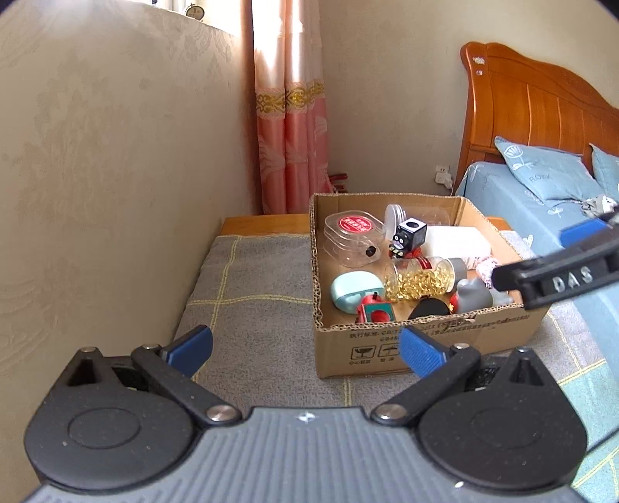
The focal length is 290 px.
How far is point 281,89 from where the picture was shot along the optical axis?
59.8 cm

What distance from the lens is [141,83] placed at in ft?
0.70

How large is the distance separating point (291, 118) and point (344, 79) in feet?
2.37

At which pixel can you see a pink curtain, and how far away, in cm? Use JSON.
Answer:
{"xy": [290, 128], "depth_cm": 66.4}

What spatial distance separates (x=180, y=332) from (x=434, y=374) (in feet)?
0.98

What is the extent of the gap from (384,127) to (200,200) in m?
1.17

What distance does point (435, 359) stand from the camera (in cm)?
9.8

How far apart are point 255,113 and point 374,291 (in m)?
0.68

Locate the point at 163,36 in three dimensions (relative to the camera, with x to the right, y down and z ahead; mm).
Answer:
(-162, -254, 224)

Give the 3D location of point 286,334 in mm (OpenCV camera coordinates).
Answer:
(-20, 80, 300)

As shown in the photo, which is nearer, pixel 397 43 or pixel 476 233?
pixel 476 233

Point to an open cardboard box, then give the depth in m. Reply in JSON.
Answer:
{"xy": [477, 335], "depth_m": 0.232}

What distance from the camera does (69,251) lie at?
5.91 inches

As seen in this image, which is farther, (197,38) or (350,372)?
(197,38)

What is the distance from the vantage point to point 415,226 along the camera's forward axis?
364 millimetres

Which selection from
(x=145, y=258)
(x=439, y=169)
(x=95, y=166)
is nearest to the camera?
(x=95, y=166)

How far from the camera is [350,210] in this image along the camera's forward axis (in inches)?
16.10

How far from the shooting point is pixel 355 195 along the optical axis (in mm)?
415

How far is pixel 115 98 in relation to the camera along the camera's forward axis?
178mm
